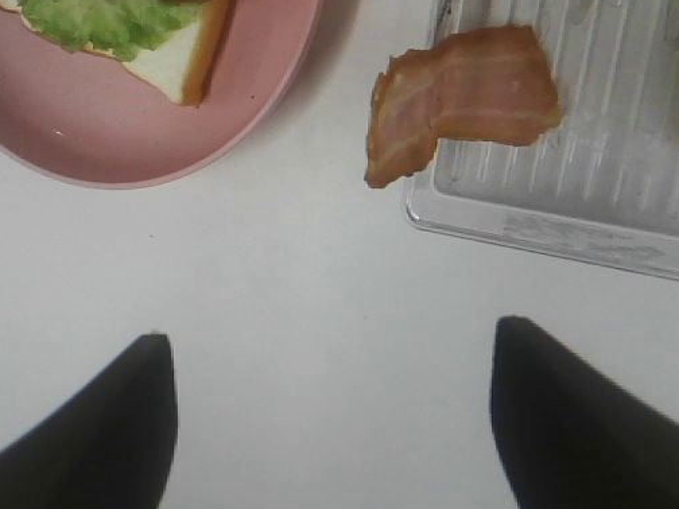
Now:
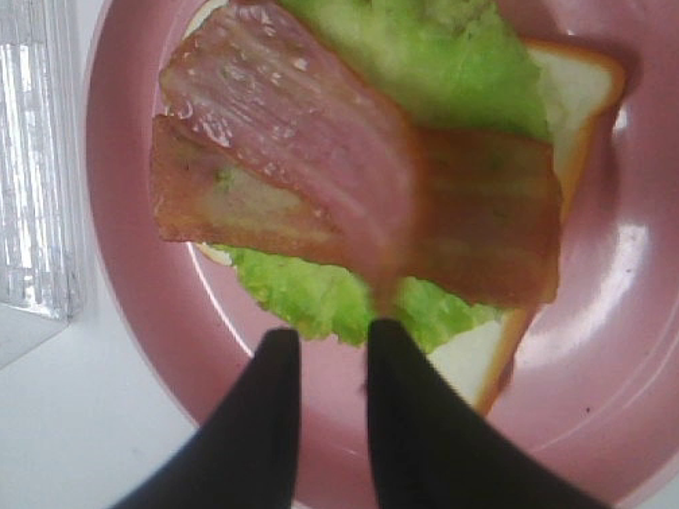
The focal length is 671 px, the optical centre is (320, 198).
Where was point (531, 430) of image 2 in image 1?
[219, 116]
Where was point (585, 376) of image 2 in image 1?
[250, 75]
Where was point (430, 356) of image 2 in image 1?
[154, 56]
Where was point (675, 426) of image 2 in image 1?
[285, 70]
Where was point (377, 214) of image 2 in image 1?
out of view
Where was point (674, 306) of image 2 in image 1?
[291, 13]
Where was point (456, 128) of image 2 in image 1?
out of view
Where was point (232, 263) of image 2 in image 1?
[18, 5]
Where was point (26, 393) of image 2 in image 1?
out of view
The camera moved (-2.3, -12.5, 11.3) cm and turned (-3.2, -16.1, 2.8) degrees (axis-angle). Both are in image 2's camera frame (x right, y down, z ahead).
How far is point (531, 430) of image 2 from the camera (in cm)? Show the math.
In image 1: (219, 116)
Lens distortion: small
Without the rotation = (219, 116) rotated by (3.2, 16.1, -2.8) degrees = (404, 78)
Disparity in y = 78 - 430 = -352 px
Pixels from centre = 78 - 198 = -120 px
Depth = (focal length * move down - pixels from centre * move ahead) / disparity = (671 * (-12.5) - (-120) * 11.3) / (-352) = (-8387.5 - (-1356)) / (-352) = -7031.5 / (-352) = 20.0 cm
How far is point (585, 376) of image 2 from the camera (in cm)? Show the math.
In image 1: (250, 75)
Lens distortion: small
Without the rotation = (250, 75) rotated by (3.2, 16.1, -2.8) degrees = (433, 33)
Disparity in y = 33 - 376 = -343 px
Pixels from centre = 33 - 198 = -165 px
Depth = (focal length * move down - pixels from centre * move ahead) / disparity = (671 * (-12.5) - (-165) * 11.3) / (-343) = (-8387.5 - (-1864.5)) / (-343) = -6523 / (-343) = 19.0 cm
